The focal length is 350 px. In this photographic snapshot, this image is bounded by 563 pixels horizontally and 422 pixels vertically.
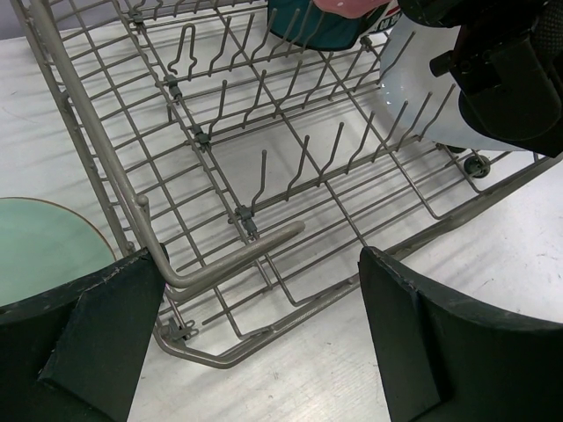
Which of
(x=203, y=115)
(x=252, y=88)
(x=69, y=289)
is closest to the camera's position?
(x=69, y=289)

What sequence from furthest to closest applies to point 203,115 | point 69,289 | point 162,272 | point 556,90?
point 203,115
point 556,90
point 162,272
point 69,289

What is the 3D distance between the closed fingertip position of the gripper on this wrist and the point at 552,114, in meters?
0.152

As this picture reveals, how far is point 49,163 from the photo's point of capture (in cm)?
36.8

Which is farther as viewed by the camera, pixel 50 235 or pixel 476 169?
pixel 476 169

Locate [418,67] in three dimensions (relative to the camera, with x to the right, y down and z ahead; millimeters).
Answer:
(185, -190, 441)

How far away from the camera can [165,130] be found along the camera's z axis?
40.5cm

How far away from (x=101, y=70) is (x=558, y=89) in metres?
0.436

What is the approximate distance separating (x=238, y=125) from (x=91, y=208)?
0.193 m

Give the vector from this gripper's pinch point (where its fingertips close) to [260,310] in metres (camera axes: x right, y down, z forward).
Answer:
(-0.009, 0.085, 0.216)

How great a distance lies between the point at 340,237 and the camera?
1.377ft

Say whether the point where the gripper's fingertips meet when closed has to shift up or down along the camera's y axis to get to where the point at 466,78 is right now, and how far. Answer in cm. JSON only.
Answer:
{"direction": "up", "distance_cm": 8.5}

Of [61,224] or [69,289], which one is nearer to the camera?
[69,289]

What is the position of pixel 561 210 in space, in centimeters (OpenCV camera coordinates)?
(44.6, -0.6, 53.1)

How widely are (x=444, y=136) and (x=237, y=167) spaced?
0.265m

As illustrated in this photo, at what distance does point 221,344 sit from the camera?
343mm

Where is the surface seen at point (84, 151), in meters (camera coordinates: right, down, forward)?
(-0.161, -0.053, 0.290)

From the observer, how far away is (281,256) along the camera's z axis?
1.287ft

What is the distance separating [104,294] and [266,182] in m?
0.329

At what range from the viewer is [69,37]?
40.8cm

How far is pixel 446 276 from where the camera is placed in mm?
435

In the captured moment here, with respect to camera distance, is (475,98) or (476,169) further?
(476,169)

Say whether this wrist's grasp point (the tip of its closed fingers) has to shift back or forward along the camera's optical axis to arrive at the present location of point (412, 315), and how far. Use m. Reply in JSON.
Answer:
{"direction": "back", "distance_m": 0.058}

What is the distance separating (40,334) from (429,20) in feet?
0.649

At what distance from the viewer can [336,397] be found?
0.349 meters

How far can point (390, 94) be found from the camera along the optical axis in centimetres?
47.0

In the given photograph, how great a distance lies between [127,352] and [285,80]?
44.2cm
